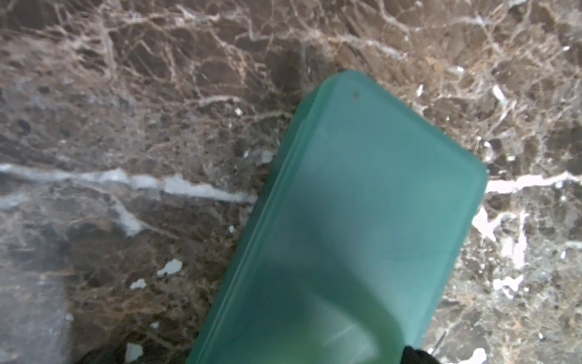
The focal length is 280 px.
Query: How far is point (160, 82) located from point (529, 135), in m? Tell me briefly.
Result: The distance of point (160, 82) from point (529, 135) is about 0.166 meters.
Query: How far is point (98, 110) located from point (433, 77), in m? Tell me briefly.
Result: The distance of point (98, 110) from point (433, 77) is about 0.128 meters.
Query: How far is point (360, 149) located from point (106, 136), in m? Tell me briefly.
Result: The distance of point (360, 149) from point (106, 136) is about 0.079 meters.
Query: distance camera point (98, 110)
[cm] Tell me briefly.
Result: Along the camera's viewing axis, point (98, 110) is 8.6 centimeters out.
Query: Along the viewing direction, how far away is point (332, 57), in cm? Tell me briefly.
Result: The z-distance from the camera to point (332, 57) is 11.3 centimeters.
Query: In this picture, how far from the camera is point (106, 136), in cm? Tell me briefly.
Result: The range from the camera to point (106, 136) is 8.7 centimeters.
